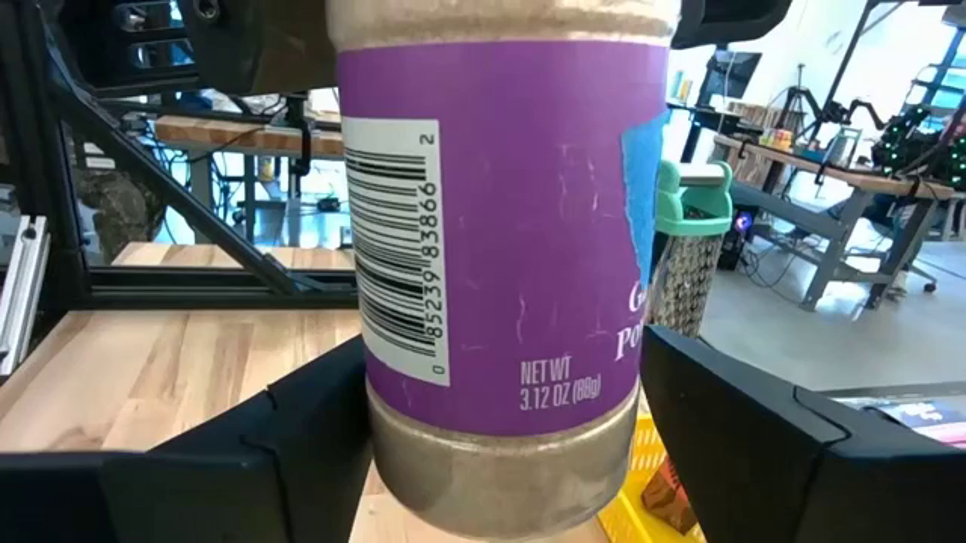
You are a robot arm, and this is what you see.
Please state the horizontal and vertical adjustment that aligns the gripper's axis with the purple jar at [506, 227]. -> left: 1 centimeter / up: 4 centimeters
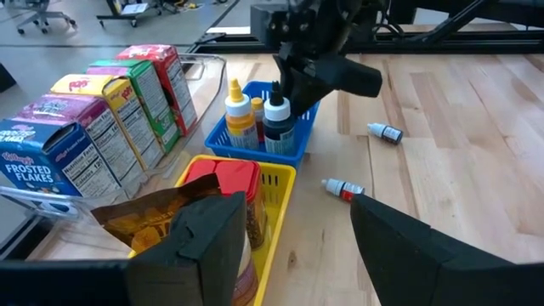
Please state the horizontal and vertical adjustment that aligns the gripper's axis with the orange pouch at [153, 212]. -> left: 9 centimeters / down: 4 centimeters
